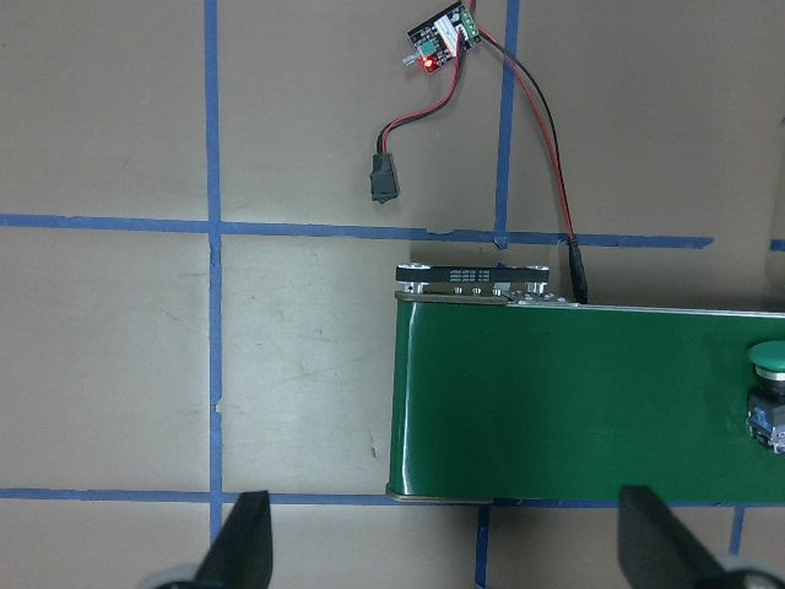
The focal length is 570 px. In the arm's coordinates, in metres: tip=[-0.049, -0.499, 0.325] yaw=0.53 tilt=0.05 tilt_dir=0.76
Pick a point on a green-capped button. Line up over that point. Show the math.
Green-capped button: pixel (767, 355)
Where the gripper would land: (397, 338)
Gap right in the image ~ 0.271 m
Gap up in the image ~ -0.018 m
Image right, in the arm's axes = (cos(yaw), sin(yaw)) = (cos(0.53), sin(0.53)) = (0.863, 0.506)
Image up, in the arm's axes = (-sin(yaw), cos(yaw)) = (-0.506, 0.863)
Move = gap right * image right + gap up * image up = 0.271 * (0.863, 0.506) + (-0.018) * (-0.506, 0.863) = (0.243, 0.122) m
New position = tip + move = (-0.049, -0.499) + (0.243, 0.122) = (0.194, -0.377) m
Length of the move = sqrt(0.243**2 + 0.122**2) = 0.272 m
Lined up before the move (within 0.02 m)? 0.272 >= 0.02, so no
